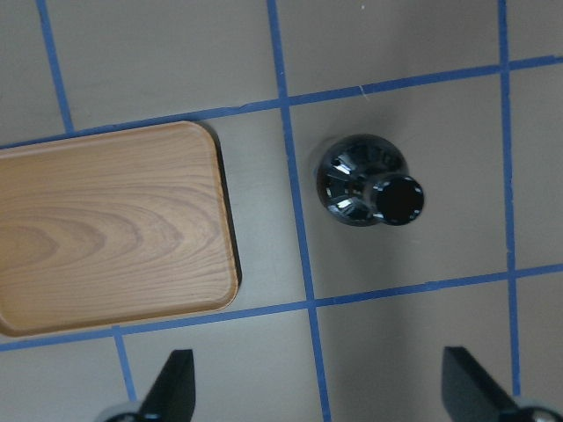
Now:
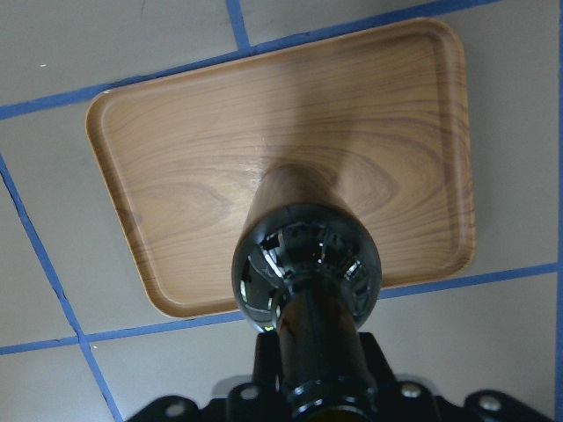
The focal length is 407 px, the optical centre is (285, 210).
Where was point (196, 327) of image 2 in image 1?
[27, 344]
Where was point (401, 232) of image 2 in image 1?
[185, 271]
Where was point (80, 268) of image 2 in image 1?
out of view
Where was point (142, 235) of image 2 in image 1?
out of view
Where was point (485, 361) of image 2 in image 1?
[261, 384]
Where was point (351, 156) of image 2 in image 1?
[146, 212]
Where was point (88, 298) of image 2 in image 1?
out of view
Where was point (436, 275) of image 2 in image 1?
[212, 307]
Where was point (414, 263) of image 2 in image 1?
[197, 296]
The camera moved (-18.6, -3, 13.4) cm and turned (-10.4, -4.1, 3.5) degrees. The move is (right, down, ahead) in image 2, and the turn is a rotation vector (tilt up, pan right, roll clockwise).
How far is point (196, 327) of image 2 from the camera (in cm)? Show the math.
Same point in image 1: (27, 344)
Lens distortion: small
Without the rotation = (27, 344) rotated by (10.4, 4.1, -3.5) degrees = (82, 276)
Shift in x = 82 - 196 = -114 px
Pixels from centre = 82 - 285 = -203 px
Depth = (focal length * move right - pixels from centre * move ahead) / shift = (407 * (-18.6) - (-203) * 13.4) / (-114) = (-7570.2 - (-2720.2)) / (-114) = -4850 / (-114) = 42.5 cm
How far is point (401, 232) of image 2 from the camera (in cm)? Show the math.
Same point in image 1: (185, 271)
Lens distortion: small
Without the rotation = (185, 271) rotated by (10.4, 4.1, -3.5) degrees = (218, 201)
Shift in x = 218 - 401 = -183 px
Pixels from centre = 218 - 285 = -67 px
Depth = (focal length * move right - pixels from centre * move ahead) / shift = (407 * (-18.6) - (-67) * 13.4) / (-183) = (-7570.2 - (-897.8)) / (-183) = -6672.4 / (-183) = 36.5 cm
